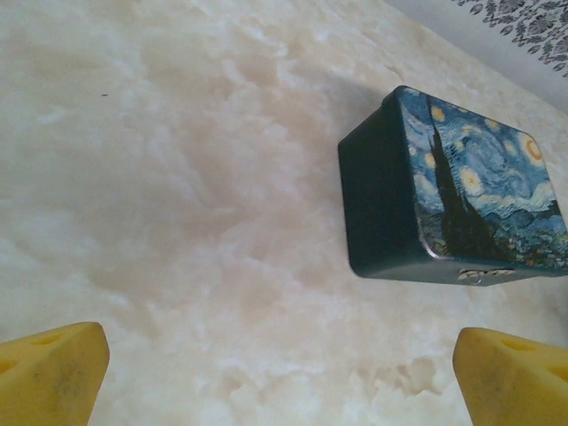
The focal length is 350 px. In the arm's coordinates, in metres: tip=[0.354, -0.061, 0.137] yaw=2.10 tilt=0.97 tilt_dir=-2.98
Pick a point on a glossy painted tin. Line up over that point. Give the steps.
Glossy painted tin: at (461, 196)
Going straight down, the gripper lands at: (176, 358)
Error right in the picture ≈ 0.160 m
Error up in the picture ≈ 0.102 m
Picture right, in the arm's axes = (cos(yaw), sin(yaw)) = (cos(2.10), sin(2.10)) = (-0.505, 0.863)
Picture up, in the arm's axes = (-sin(yaw), cos(yaw)) = (-0.863, -0.505)
Move = error right × picture right + error up × picture up = 0.160 × (-0.505, 0.863) + 0.102 × (-0.863, -0.505) = (-0.169, 0.087) m
Goal = tip + move = (0.354, -0.061) + (-0.169, 0.087) = (0.185, 0.026) m
Distance to move = √((-0.169)² + 0.087²) = 0.190 m
Lined up before the move (within 0.02 m)? 0.190 ≥ 0.02, so no
